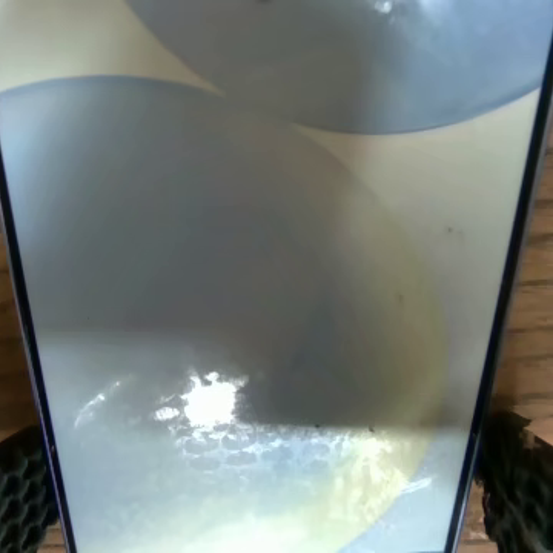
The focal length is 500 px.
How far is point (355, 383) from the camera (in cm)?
8.0
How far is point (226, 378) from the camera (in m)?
0.080
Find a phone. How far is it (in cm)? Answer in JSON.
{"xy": [268, 154], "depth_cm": 6.7}
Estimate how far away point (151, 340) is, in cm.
7.8
